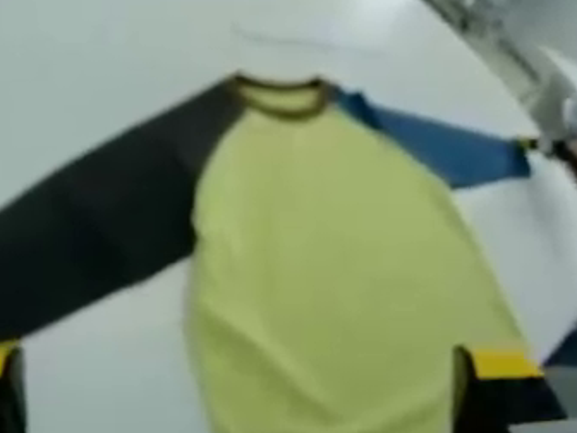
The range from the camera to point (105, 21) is 41.5 centimeters.
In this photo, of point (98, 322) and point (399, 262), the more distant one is point (399, 262).
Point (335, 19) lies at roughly 63.6 centimeters from the camera.
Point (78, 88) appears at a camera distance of 33.6 centimeters.
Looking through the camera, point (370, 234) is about 36.5 centimeters away.
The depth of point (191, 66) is 41.6 centimeters.
